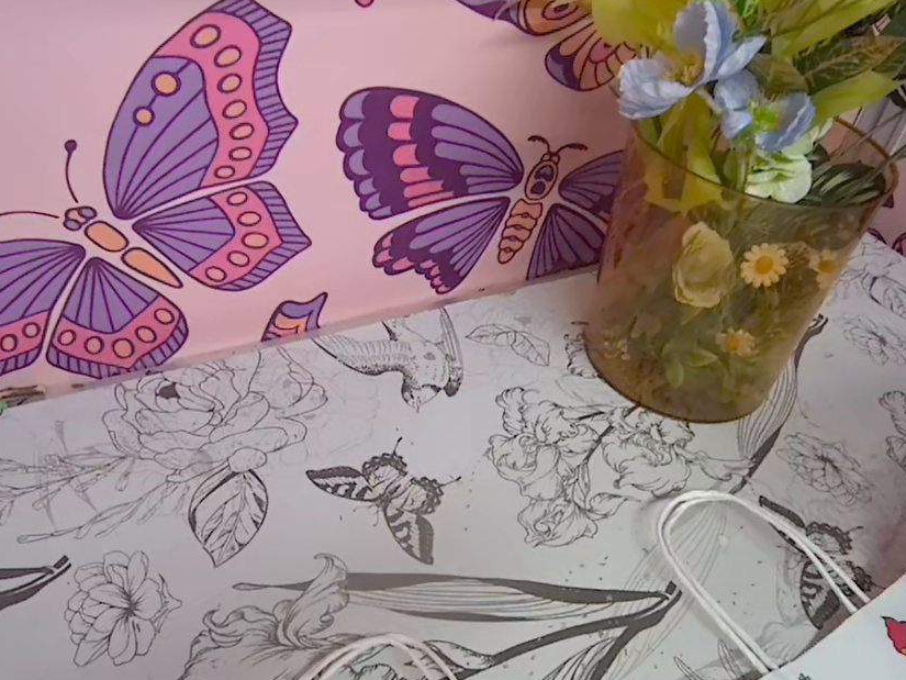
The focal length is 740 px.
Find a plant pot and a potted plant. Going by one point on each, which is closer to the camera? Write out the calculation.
Plant pot: pixel (724, 265), depth ≈ 44.6 cm
Potted plant: pixel (782, 31), depth ≈ 37.9 cm
Depths: 37.9 < 44.6
Closer to the camera: potted plant
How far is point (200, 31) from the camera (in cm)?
42.1
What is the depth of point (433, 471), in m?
0.471
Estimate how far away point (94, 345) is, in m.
0.507
